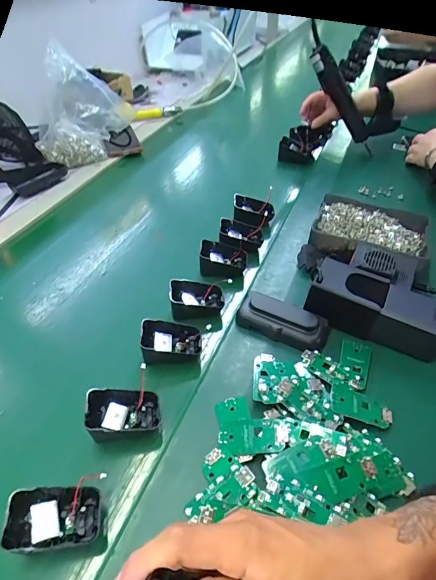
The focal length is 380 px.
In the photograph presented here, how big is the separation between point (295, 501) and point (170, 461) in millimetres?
117

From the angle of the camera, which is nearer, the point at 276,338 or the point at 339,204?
the point at 276,338

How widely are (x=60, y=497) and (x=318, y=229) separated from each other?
0.459m

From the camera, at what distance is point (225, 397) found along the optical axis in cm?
39.4

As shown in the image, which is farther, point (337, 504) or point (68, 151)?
point (68, 151)

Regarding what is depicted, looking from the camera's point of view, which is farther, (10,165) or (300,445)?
(10,165)

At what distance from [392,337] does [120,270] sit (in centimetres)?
38.1

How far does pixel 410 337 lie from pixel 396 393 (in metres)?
0.067

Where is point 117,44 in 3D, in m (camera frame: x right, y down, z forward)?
(-0.370, -0.910, 1.410)

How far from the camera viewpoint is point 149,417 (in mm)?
383

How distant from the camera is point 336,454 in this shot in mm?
331

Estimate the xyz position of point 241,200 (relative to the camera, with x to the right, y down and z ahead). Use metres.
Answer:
(0.040, -0.150, 0.641)

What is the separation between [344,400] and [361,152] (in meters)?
0.609

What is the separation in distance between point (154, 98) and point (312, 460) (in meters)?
1.177

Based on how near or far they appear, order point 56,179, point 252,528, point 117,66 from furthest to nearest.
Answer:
point 117,66 → point 56,179 → point 252,528

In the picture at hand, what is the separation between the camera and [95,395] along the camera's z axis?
36.9 cm

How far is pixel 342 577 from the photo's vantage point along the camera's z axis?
0.205 meters

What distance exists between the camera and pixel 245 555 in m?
0.204

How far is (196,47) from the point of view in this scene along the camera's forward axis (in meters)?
1.246

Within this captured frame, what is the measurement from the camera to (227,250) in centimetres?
55.5

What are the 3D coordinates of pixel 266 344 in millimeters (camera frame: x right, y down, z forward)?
(57, 65, 449)

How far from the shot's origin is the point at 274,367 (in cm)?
41.2

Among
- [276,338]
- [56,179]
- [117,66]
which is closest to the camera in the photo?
[276,338]
